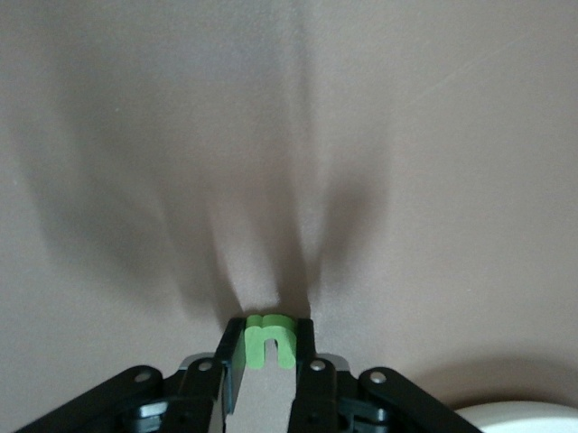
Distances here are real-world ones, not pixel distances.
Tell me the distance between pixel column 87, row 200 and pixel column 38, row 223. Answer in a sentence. Between pixel column 87, row 200 and pixel column 38, row 223, the distance is 2.2 centimetres.
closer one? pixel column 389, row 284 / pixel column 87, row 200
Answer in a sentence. Between pixel column 87, row 200 and pixel column 389, row 284, the nearer to the camera turns out to be pixel column 87, row 200.
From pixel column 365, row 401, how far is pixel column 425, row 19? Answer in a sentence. The Euclidean distance from pixel column 365, row 401 to pixel column 425, row 19 measures 13.0 centimetres.
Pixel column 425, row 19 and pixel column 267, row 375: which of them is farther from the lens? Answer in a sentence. Comparing how far pixel column 425, row 19 and pixel column 267, row 375 are from the camera, the farther is pixel column 267, row 375.
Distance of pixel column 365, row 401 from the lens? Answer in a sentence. The scene depth at pixel column 365, row 401 is 10.6 centimetres.
